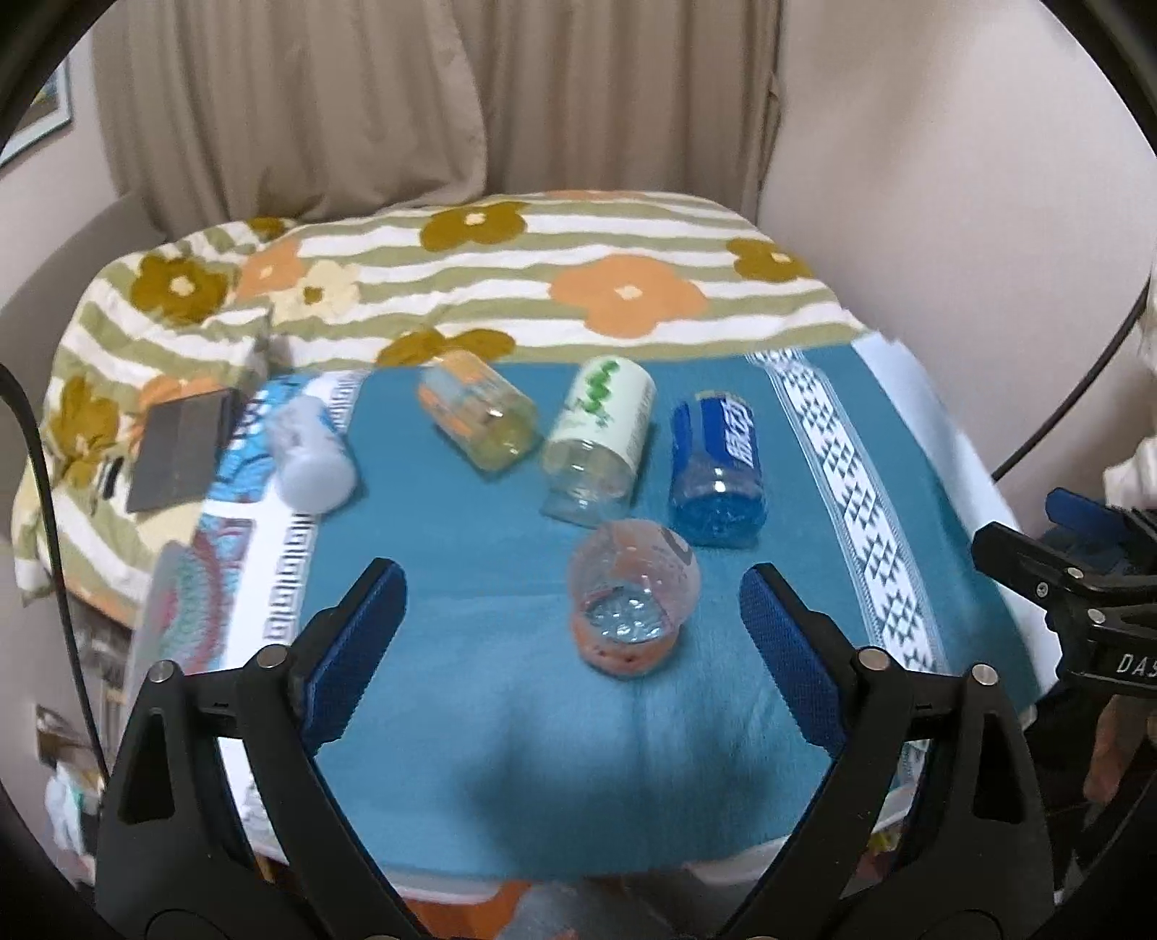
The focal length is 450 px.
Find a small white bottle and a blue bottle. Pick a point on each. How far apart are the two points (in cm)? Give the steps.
Small white bottle: pixel (592, 452), depth ≈ 26.8 cm
Blue bottle: pixel (716, 478), depth ≈ 25.3 cm
Difference across the image ≈ 7.5 cm
Depth difference = 26.8 − 25.3 = 1.5 cm
Straight-line distance = √(difference across the image² + depth difference²) = √(7.5² + 1.5²) = 7.6 cm
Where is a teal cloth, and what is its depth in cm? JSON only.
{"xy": [488, 755], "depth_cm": 20.1}
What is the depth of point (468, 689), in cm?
22.6
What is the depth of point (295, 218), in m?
1.17
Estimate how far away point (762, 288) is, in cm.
82.2
